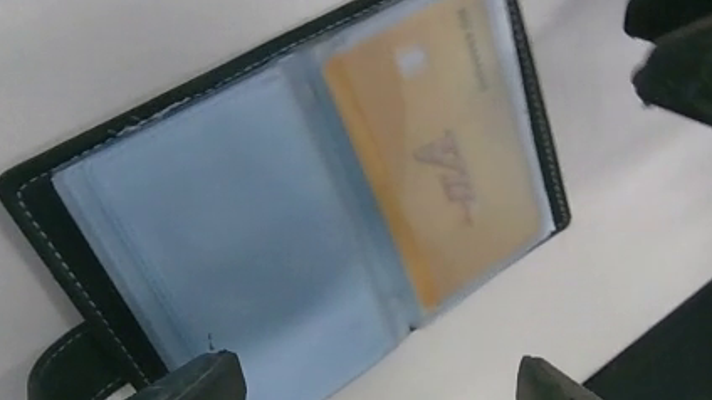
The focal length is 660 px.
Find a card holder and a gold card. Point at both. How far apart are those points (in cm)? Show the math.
Card holder: at (291, 210), depth ≈ 18.5 cm
Gold card: at (420, 88), depth ≈ 19.4 cm
Difference in the image plane ≈ 5.2 cm
Depth difference = 19.4 - 18.5 = 0.9 cm
Total distance = √(difference in the image plane² + depth difference²) = √(5.2² + 0.9²) = 5.3 cm
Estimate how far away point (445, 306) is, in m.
0.223
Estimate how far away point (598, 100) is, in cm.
24.8
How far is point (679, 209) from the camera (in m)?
0.298
